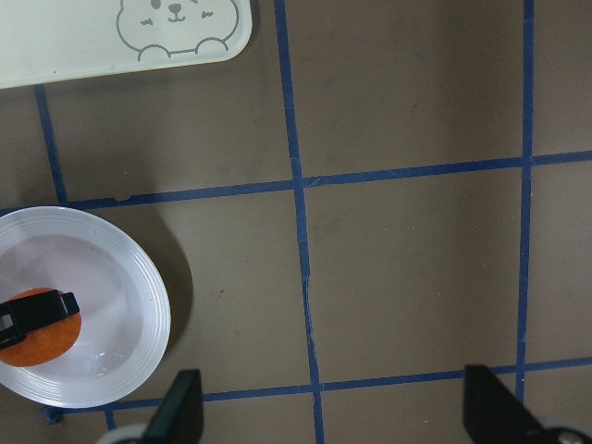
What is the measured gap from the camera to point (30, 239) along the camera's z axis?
42.9 cm

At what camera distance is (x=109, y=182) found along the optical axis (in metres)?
0.45

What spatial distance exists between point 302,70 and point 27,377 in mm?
441

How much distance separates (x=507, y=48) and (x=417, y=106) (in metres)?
0.10

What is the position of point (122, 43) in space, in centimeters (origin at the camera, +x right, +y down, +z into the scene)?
(-17.3, -17.0, 41.2)

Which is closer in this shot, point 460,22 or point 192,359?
point 460,22

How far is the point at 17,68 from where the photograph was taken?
16.36 inches

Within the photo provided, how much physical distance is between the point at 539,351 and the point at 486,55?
338 mm

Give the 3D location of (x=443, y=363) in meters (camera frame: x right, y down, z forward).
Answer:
(0.165, 0.169, 0.498)

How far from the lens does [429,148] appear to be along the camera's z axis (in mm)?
442

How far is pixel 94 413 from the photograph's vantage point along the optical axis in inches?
19.94

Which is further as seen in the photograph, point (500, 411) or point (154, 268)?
point (154, 268)

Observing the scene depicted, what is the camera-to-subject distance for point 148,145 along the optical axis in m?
0.44

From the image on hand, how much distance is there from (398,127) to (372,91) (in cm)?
4.5

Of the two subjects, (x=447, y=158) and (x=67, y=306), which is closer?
(x=67, y=306)

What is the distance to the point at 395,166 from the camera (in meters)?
0.45

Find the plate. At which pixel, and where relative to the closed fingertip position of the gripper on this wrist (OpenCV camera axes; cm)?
(126, 277), offset (-19.5, 0.2, 28.9)

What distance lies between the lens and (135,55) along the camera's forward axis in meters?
0.41
